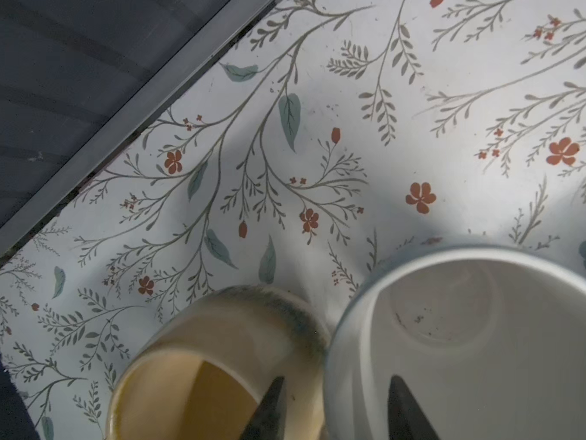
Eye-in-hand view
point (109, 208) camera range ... 25.3 centimeters
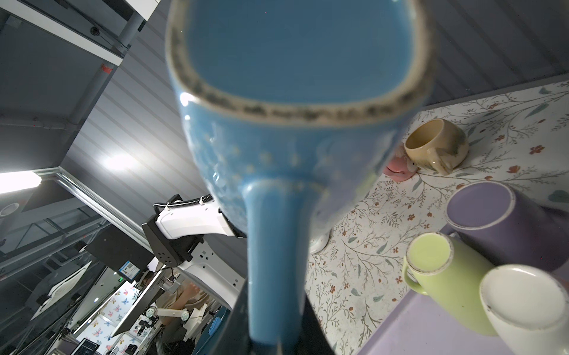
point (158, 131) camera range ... 75.3 centimeters
